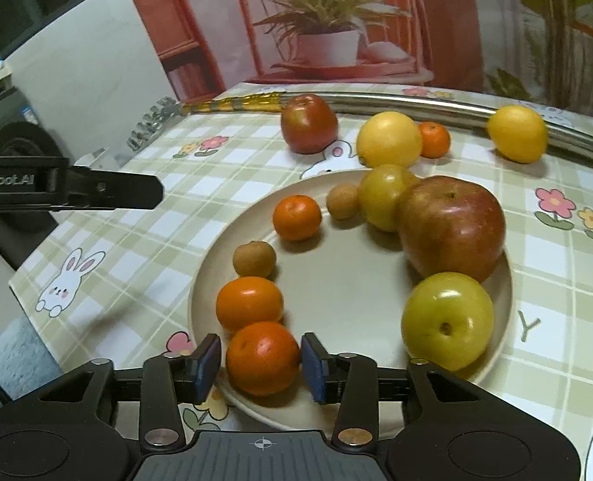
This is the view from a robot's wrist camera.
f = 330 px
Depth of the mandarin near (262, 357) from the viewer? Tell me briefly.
The scene depth at the mandarin near (262, 357) is 0.125 m.
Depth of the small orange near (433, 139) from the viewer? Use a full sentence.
The scene depth at the small orange near (433, 139) is 0.279 m.
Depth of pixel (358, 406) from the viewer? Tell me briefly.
The scene depth at pixel (358, 406) is 0.069 m.
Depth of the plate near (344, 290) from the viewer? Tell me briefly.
The scene depth at the plate near (344, 290) is 0.206 m.
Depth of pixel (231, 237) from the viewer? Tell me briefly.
The scene depth at pixel (231, 237) is 0.240 m.
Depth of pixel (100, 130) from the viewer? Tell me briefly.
The scene depth at pixel (100, 130) is 1.253 m.
